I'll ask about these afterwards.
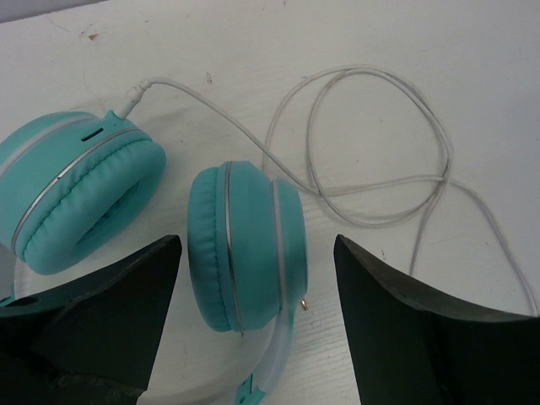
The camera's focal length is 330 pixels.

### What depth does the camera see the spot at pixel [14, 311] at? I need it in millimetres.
Around 63 mm

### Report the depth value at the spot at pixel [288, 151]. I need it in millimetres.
Around 223 mm

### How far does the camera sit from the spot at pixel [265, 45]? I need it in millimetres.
Around 224 mm

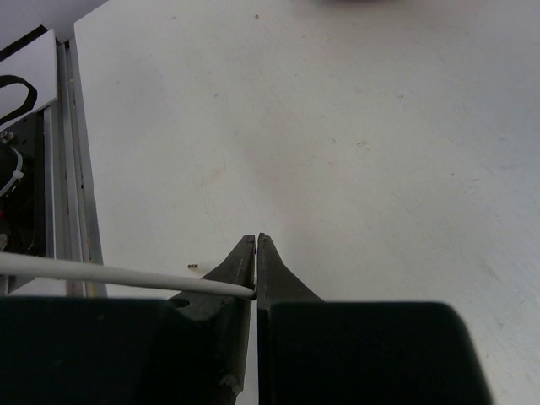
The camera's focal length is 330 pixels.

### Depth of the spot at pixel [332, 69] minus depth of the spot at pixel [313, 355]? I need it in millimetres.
Around 227 mm

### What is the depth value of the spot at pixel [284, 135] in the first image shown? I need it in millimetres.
Around 223 mm

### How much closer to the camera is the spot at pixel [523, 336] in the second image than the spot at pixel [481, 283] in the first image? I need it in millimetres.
84 mm

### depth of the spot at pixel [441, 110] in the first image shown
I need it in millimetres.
Around 230 mm

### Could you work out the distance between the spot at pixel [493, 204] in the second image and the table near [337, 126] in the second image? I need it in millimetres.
Around 106 mm

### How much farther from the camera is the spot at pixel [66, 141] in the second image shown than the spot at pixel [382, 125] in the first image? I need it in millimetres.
138 mm

